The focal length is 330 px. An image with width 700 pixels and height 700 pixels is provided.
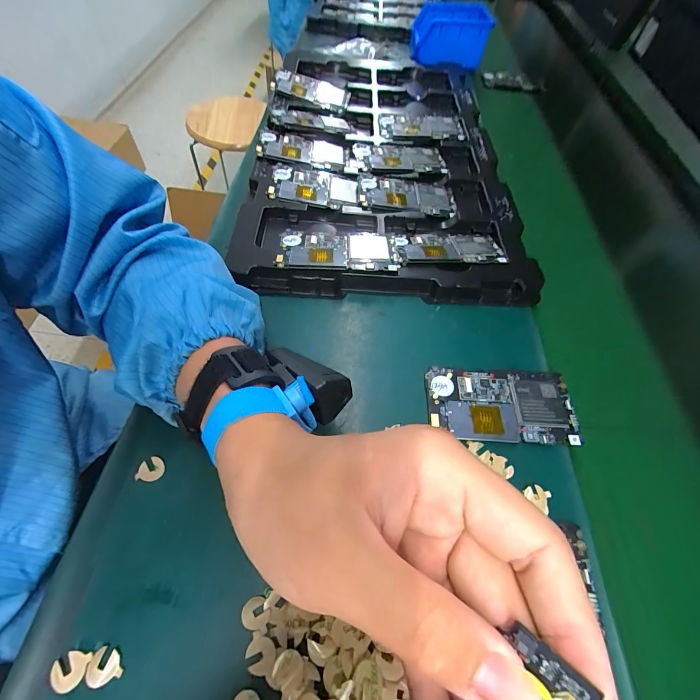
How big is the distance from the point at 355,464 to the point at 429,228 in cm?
35.0

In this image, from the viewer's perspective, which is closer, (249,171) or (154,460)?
(154,460)

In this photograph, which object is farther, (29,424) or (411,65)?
(411,65)

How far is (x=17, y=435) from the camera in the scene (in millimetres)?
257

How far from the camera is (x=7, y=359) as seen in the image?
0.793ft

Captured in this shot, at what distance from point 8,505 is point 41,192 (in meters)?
0.233

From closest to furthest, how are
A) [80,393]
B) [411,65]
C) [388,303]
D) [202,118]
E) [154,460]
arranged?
[154,460] → [388,303] → [80,393] → [411,65] → [202,118]

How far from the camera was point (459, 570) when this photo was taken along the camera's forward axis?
0.390 ft

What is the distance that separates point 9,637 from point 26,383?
20.3 cm

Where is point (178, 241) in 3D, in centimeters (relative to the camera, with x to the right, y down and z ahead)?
(-13.7, -8.7, 26.6)

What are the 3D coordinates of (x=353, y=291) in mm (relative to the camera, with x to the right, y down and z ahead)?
(3, -62, 350)

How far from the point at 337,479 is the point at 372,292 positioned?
0.255 m

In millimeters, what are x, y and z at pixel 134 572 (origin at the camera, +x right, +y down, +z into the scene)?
(-140, 145, 217)

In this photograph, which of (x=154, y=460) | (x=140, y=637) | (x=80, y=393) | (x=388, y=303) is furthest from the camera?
(x=80, y=393)

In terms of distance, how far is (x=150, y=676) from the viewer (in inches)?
7.56

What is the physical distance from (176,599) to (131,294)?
0.204 meters

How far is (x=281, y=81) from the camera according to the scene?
0.527 metres

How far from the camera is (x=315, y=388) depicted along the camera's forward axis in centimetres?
21.4

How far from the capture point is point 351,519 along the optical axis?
0.112 meters

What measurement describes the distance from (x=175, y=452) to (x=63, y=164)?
210 millimetres

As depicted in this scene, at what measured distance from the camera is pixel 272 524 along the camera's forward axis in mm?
118

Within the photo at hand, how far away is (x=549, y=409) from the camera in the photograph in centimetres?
28.5
